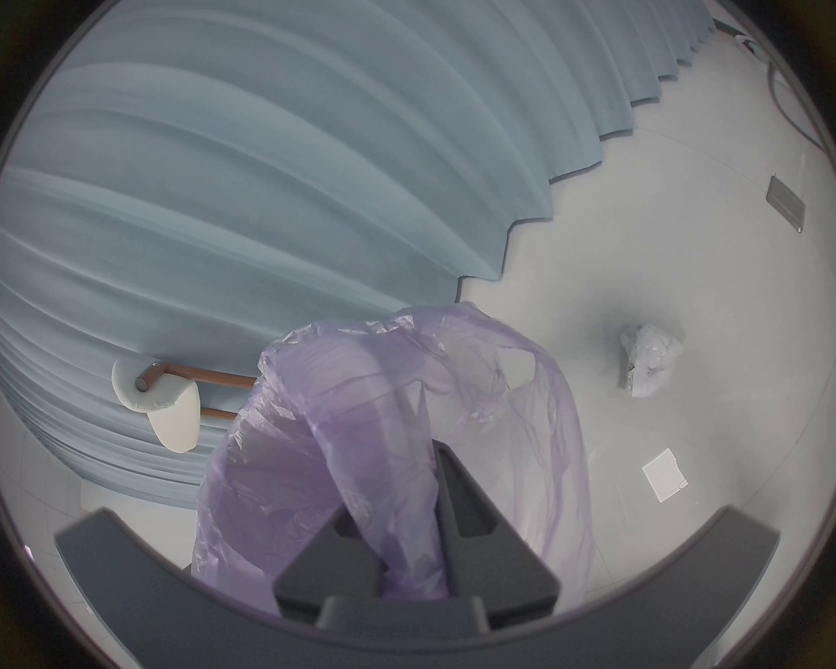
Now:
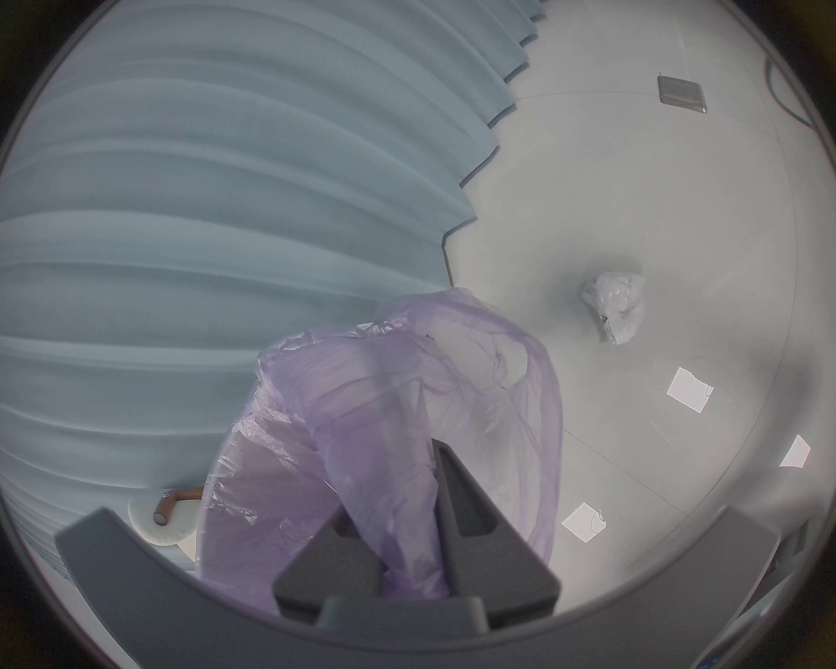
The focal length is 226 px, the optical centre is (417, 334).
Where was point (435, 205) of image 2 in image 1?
[519, 189]
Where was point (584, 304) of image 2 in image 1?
[619, 345]
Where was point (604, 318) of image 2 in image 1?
[631, 366]
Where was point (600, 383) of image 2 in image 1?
[599, 423]
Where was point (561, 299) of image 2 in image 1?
[600, 330]
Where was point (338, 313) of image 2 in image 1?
[386, 252]
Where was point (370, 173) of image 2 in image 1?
[471, 132]
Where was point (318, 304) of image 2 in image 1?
[371, 236]
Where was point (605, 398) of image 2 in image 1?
[598, 439]
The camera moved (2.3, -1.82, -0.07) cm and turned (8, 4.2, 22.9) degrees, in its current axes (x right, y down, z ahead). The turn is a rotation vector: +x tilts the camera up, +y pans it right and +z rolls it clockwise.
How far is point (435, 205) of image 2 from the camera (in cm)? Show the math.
Match in image 1: (519, 189)
Lens distortion: too large to triangulate
Depth by eye ≈ 50.5 cm
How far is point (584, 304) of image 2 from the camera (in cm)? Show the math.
Match in image 1: (619, 345)
Lens distortion: too large to triangulate
Depth by eye ≈ 36.3 cm
